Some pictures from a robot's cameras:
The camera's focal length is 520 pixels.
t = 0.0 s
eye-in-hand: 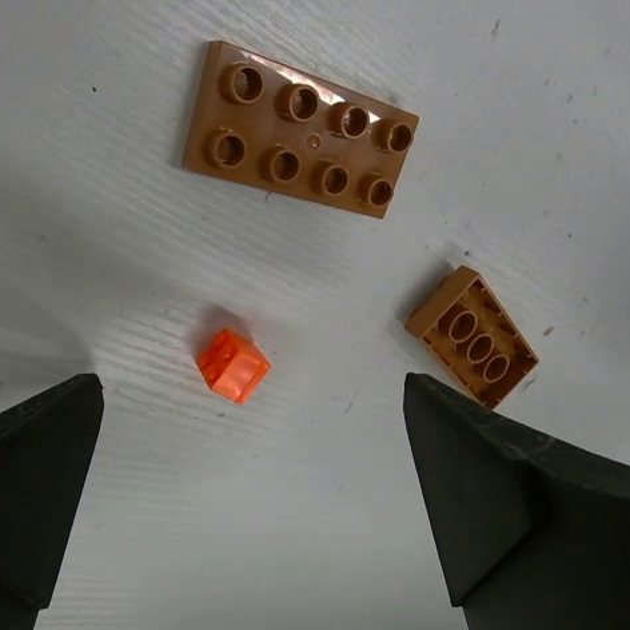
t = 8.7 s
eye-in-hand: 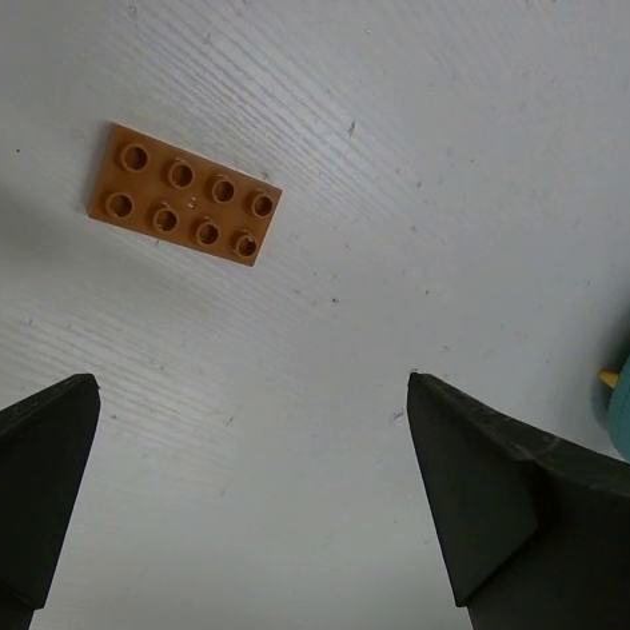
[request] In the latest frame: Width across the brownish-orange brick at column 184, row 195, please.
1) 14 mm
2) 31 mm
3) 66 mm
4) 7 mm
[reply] 2
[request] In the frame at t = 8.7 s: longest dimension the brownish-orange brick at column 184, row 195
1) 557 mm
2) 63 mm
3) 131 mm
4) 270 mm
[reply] 2
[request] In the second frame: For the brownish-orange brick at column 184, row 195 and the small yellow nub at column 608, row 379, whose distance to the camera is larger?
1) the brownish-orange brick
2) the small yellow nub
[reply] 2
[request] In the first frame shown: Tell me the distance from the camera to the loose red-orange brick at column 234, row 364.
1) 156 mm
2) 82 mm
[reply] 1
